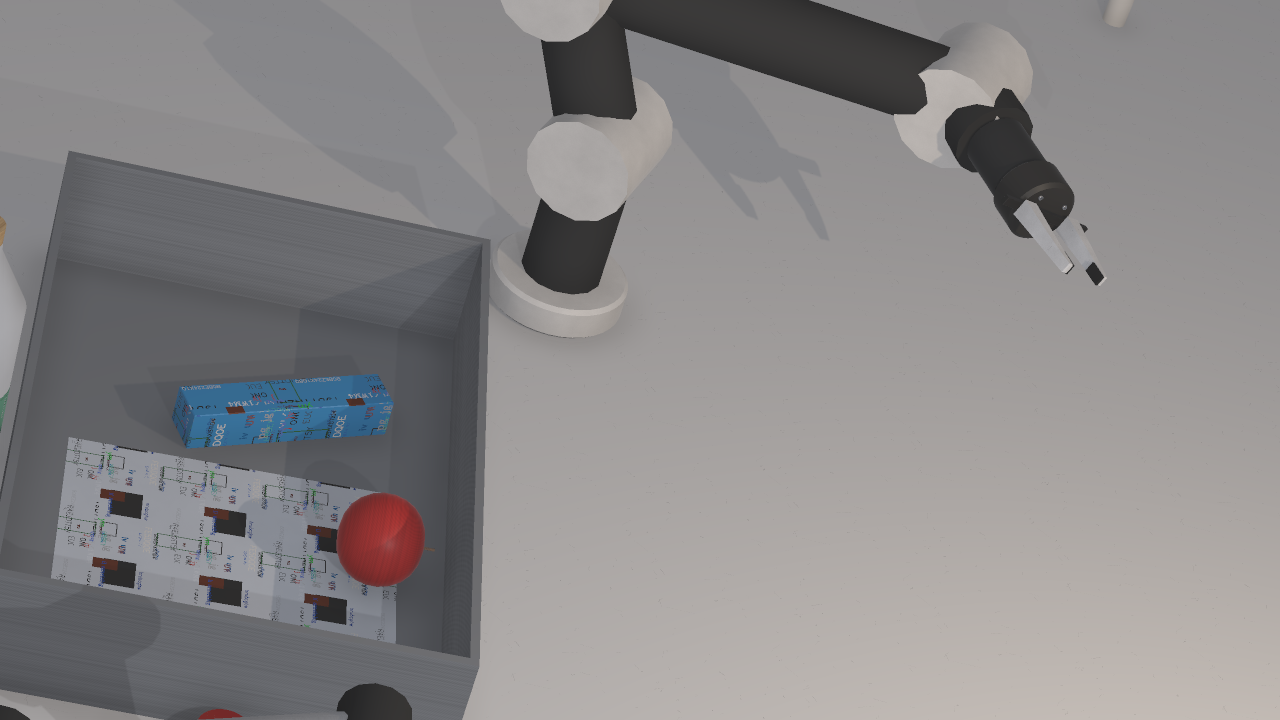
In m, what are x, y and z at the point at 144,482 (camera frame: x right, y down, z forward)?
(-0.435, 0.107, 3.173)

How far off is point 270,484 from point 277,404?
0.077 meters

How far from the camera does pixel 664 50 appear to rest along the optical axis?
399.2 centimetres

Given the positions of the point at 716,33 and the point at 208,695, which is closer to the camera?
the point at 208,695

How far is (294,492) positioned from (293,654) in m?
0.331

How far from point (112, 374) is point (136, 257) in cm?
16.0

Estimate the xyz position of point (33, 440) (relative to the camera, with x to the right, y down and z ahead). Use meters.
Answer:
(-0.533, 0.071, 3.178)

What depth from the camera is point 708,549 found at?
3.316 metres

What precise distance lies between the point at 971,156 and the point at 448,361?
533 millimetres

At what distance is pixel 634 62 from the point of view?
12.976 feet

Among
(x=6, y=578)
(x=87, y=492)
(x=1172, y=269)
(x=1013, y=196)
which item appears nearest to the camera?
(x=6, y=578)

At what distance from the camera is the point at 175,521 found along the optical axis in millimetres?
3143

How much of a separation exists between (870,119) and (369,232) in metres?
0.807

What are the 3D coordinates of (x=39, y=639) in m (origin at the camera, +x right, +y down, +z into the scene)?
(-0.481, 0.224, 2.896)

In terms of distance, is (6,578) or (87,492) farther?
(87,492)

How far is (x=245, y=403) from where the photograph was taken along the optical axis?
323.6cm

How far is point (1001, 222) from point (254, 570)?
1111 millimetres

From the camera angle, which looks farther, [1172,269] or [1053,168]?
[1172,269]

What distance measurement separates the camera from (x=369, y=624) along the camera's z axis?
3105mm

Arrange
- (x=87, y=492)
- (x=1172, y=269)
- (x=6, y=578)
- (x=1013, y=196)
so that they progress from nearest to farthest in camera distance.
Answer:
1. (x=6, y=578)
2. (x=87, y=492)
3. (x=1013, y=196)
4. (x=1172, y=269)

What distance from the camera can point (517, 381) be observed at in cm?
344.0

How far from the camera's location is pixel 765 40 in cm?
339.6

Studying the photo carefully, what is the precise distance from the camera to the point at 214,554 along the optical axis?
312.2 centimetres
